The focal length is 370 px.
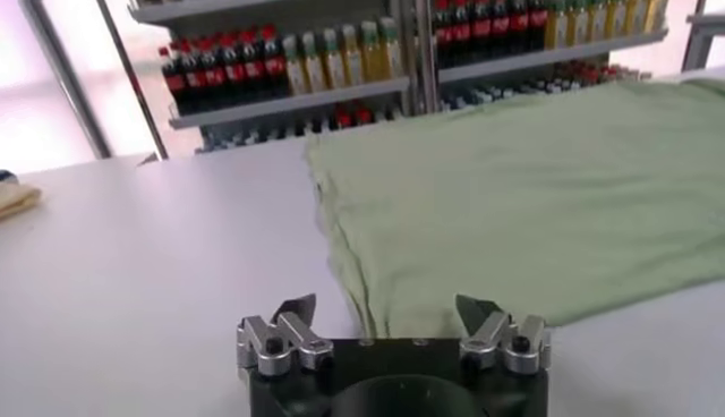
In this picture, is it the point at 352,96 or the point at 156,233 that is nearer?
the point at 156,233

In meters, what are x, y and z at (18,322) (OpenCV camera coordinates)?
(-0.290, 0.091, 0.312)

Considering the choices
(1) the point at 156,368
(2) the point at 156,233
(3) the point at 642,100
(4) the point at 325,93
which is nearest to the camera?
(1) the point at 156,368

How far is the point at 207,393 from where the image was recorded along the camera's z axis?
22.7 cm

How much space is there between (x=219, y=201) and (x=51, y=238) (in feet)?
0.641

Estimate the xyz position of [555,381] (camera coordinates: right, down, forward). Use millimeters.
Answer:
(105, 90, 202)

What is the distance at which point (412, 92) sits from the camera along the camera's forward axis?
4.541ft

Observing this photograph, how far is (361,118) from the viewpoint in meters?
1.456

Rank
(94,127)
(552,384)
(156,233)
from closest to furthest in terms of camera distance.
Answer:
(552,384) → (156,233) → (94,127)

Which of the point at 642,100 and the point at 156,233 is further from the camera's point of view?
the point at 642,100

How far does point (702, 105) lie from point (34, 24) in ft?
8.123

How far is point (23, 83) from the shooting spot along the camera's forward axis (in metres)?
1.861

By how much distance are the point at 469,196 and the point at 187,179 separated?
0.398 metres

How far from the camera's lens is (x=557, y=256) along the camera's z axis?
0.284 m

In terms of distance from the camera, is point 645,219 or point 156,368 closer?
point 156,368

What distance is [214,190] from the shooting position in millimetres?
495

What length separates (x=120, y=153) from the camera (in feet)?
6.897

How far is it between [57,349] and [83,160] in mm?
2249

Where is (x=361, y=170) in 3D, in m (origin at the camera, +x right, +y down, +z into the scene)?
(-0.001, -0.057, 0.485)

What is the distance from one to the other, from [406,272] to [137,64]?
2.004 metres

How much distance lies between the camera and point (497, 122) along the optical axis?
1.861 feet

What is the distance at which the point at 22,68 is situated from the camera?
72.16 inches

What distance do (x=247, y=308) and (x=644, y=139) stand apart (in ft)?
1.567
